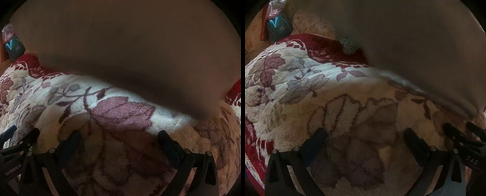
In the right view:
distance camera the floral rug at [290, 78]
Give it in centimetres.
Around 20.1 centimetres.
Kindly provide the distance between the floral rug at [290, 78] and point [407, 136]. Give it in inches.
Around 12.1 inches, point to point.
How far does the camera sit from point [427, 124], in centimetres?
That's 11.3 centimetres.
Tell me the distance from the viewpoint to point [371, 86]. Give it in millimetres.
It's about 169 millimetres away.
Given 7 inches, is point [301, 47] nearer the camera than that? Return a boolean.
False
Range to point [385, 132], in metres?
0.101 metres or so.
